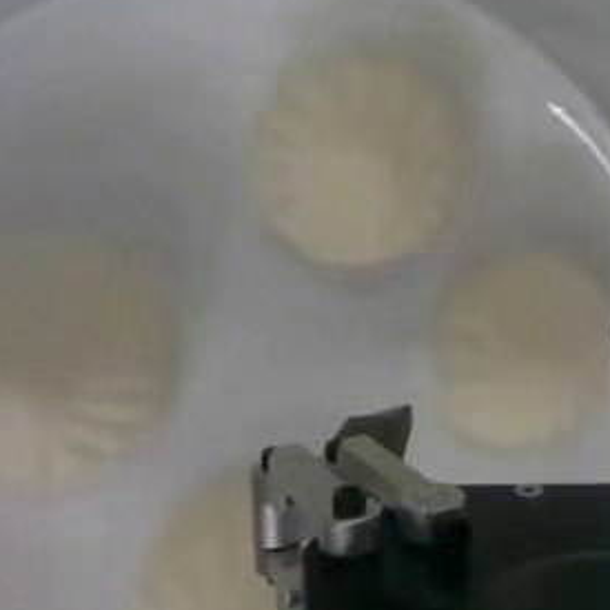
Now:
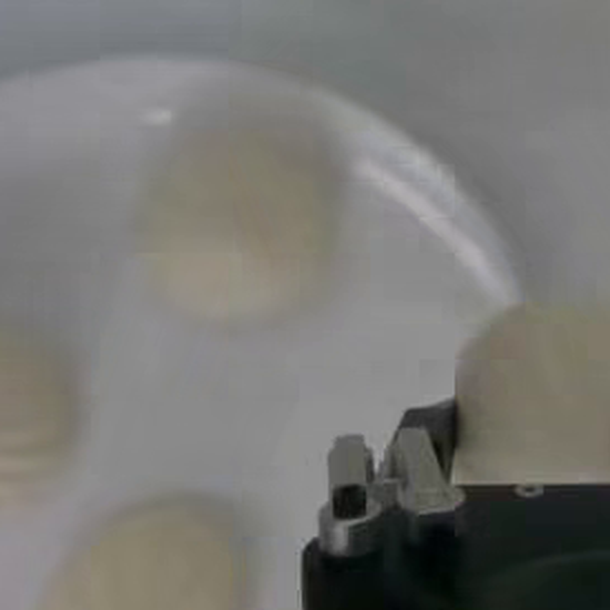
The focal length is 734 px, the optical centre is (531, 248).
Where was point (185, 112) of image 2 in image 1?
[300, 46]
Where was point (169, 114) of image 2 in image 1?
[284, 48]
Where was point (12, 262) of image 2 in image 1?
[118, 199]
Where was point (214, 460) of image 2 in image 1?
[317, 419]
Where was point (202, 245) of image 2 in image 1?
[312, 189]
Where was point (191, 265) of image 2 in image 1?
[300, 210]
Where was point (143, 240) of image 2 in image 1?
[252, 181]
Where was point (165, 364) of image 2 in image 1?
[270, 315]
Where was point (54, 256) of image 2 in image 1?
[161, 193]
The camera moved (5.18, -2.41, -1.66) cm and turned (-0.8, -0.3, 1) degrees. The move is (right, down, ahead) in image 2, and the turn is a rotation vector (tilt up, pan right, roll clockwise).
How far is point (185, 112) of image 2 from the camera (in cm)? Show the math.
Match in image 1: (300, 46)
Lens distortion: small
With the camera's turn undone = (300, 46) rotated by (0.8, 0.3, -1) degrees = (300, 39)
Parallax in x = 300 - 185 = 115 px
Pixels from centre = 300 - 531 = -231 px
Depth = (focal length × move right - pixels from centre × move ahead) / parallax = (734 × 5.18 - (-231) × (-1.66)) / 115 = (3802.12 - 383.46) / 115 = 3418.66 / 115 = 29.7 cm
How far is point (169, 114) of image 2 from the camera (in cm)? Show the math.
Match in image 1: (284, 48)
Lens distortion: small
With the camera's turn undone = (284, 48) rotated by (0.8, 0.3, -1) degrees = (284, 42)
Parallax in x = 284 - 169 = 115 px
Pixels from centre = 284 - 531 = -247 px
Depth = (focal length × move right - pixels from centre × move ahead) / parallax = (734 × 5.18 - (-247) × (-1.66)) / 115 = (3802.12 - 410.02) / 115 = 3392.1 / 115 = 29.5 cm
